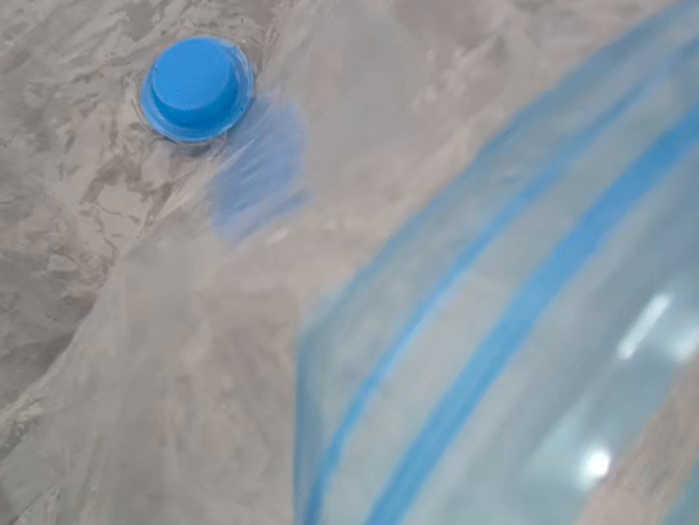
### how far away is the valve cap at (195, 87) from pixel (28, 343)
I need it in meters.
0.12 meters.

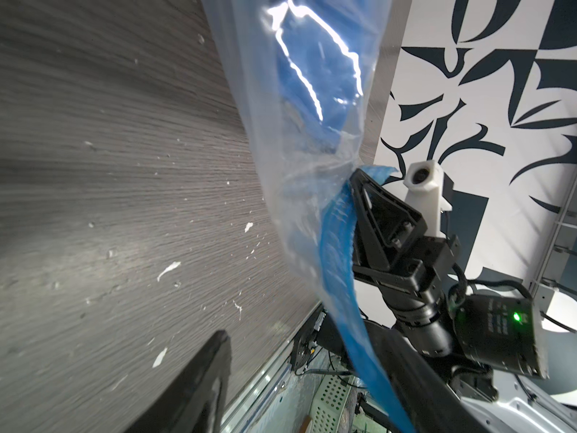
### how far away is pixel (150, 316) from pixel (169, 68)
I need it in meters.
0.13 meters.

